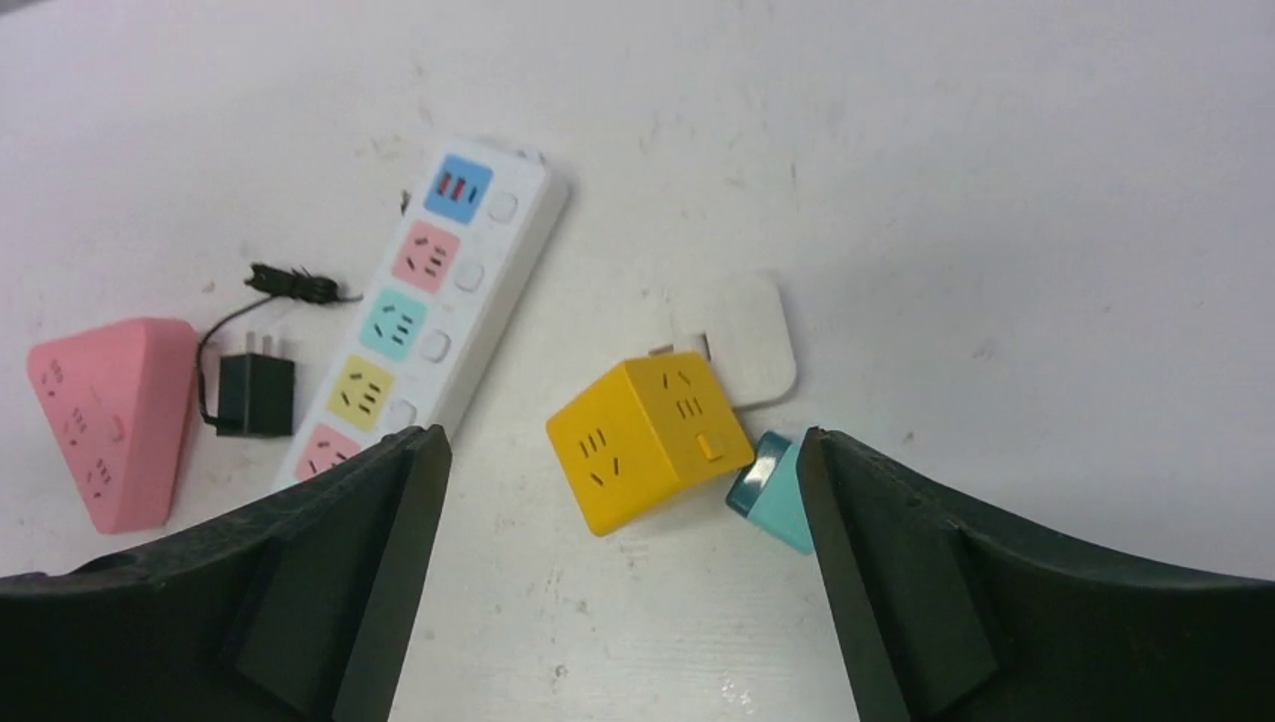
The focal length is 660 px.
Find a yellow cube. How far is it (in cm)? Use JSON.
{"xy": [648, 436], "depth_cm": 26.4}
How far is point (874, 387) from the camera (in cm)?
31.8
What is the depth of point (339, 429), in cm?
36.3
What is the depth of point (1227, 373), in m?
0.28
